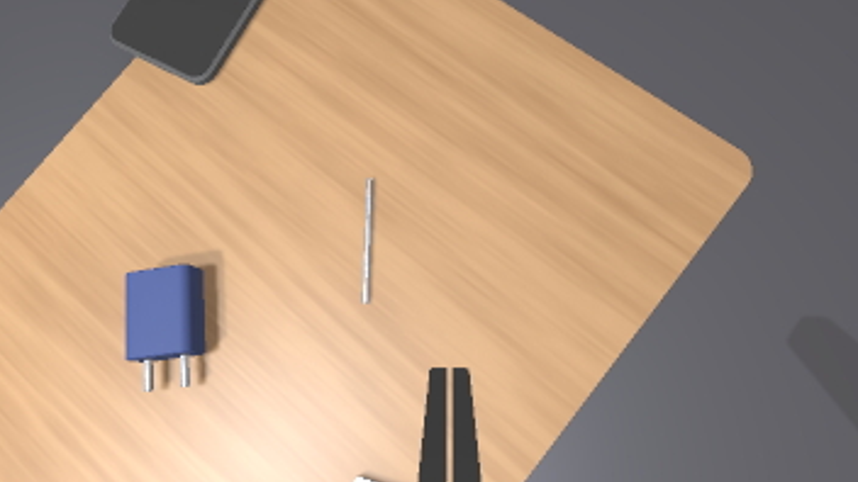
the plug at pixel [164, 317] lateral offset from the fingertips (cm; positive means left): +13.5
end effector lateral offset to the driver bit at pixel [366, 244] (cm; count left as positive): +4.0
end effector lateral offset to the point at [340, 259] (cm; use signs: + is left): +5.3
the driver bit at pixel [366, 244] observed depth (cm): 35.3
